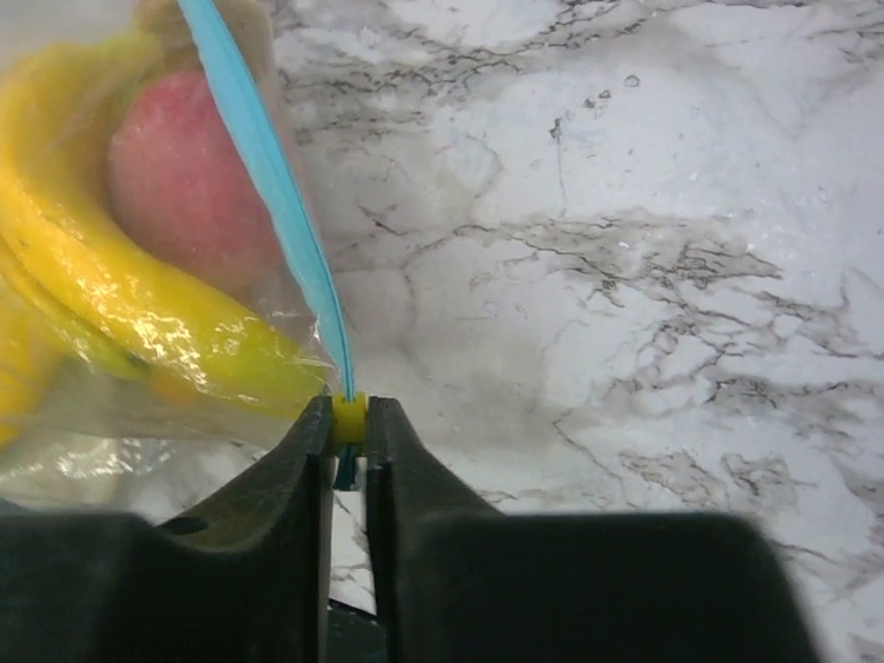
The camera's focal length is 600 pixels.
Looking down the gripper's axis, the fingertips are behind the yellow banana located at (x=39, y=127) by 9.2 cm.
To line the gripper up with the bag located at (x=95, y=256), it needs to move 7.8 cm left.
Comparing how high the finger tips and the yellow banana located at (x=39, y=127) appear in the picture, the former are lower.
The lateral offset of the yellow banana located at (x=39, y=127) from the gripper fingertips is 10.2 cm left.
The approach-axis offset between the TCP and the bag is 5.1 cm.
